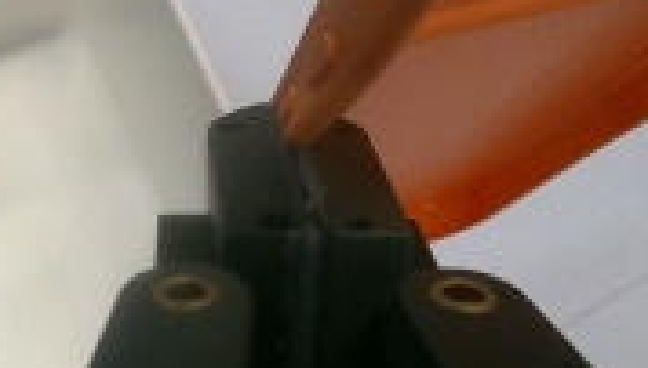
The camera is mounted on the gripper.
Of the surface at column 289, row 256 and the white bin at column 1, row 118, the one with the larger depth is the white bin at column 1, row 118.
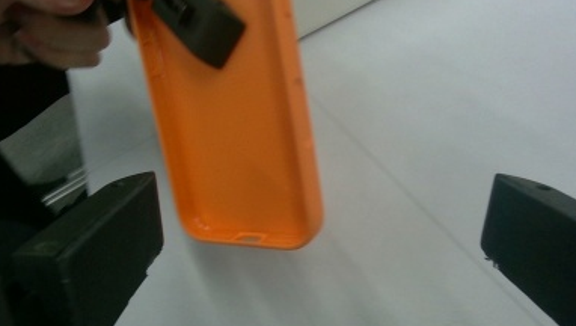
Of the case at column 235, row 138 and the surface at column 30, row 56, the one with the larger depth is the surface at column 30, row 56.
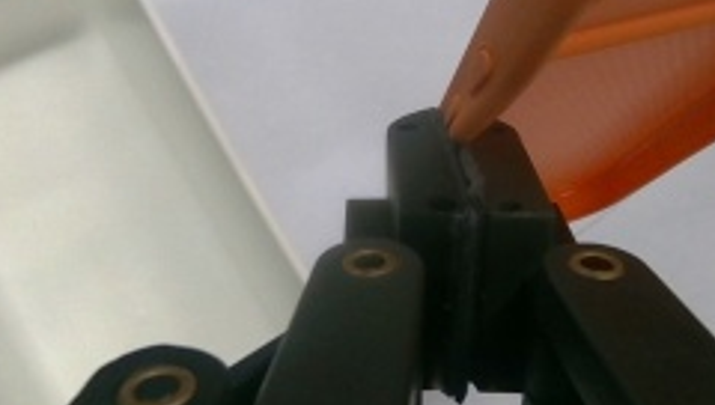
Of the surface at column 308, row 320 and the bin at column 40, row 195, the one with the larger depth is the bin at column 40, row 195.
